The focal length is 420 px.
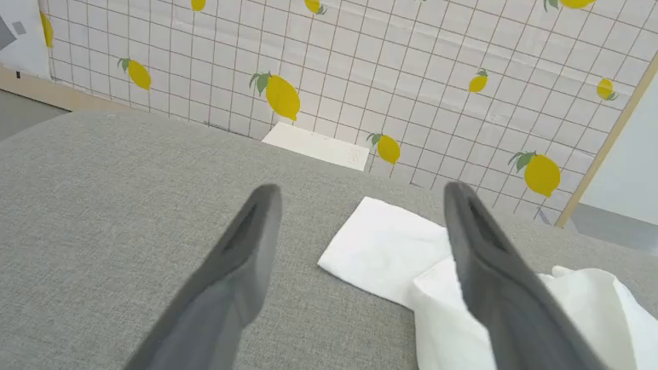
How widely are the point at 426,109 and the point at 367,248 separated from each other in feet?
2.08

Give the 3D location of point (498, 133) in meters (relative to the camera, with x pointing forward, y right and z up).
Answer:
(0.881, 0.360, 0.112)

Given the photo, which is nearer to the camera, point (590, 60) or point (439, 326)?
point (439, 326)

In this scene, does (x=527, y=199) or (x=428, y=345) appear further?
(x=527, y=199)

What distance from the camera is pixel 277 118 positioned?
97.2 cm

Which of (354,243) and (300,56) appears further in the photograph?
(300,56)

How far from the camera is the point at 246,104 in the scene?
97.1cm

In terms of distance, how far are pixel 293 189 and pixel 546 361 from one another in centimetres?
30.8

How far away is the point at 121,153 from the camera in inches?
14.69

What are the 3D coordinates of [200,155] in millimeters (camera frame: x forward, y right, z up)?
(393, -120, 28)

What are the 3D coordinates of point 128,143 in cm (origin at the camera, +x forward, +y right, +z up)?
(39.3, -18.7, 3.9)

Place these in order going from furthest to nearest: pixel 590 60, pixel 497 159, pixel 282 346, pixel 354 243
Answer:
pixel 497 159
pixel 590 60
pixel 354 243
pixel 282 346

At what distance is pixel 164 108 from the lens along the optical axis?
1007 mm

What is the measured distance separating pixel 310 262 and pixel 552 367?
0.749ft

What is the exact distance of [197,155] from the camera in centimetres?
39.2

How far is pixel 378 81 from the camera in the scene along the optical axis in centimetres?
88.0

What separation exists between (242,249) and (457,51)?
82.4cm

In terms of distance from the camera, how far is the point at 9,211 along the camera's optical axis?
287 mm

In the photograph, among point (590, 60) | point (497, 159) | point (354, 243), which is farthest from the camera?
point (497, 159)

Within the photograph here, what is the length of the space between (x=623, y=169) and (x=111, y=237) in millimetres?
1193

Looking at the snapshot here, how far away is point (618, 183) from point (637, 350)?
3.475ft

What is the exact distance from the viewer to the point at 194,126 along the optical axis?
44.7cm

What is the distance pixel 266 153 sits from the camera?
42.2cm
